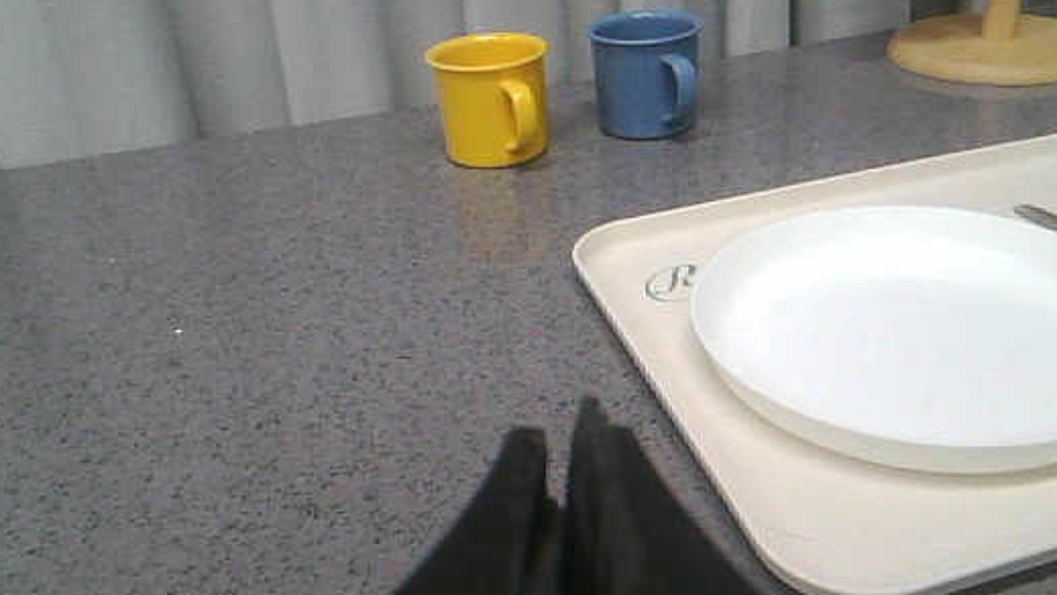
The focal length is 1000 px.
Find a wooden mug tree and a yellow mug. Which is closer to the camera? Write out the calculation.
Wooden mug tree: pixel (1003, 45), depth ≈ 73.9 cm
Yellow mug: pixel (489, 76), depth ≈ 60.1 cm
Compare the depths: 60.1 < 73.9
Closer: yellow mug
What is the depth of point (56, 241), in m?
0.58
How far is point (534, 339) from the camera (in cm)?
44.8
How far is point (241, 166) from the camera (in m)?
0.68
